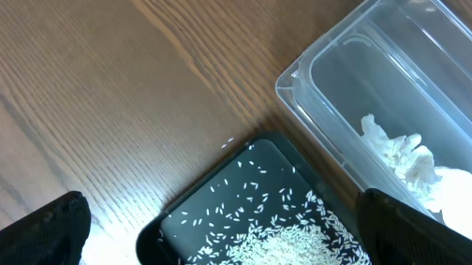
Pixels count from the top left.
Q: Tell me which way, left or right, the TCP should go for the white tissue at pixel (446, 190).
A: right
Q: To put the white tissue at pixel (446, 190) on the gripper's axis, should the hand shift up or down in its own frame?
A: down
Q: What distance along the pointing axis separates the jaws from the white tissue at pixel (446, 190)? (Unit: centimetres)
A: 15.8
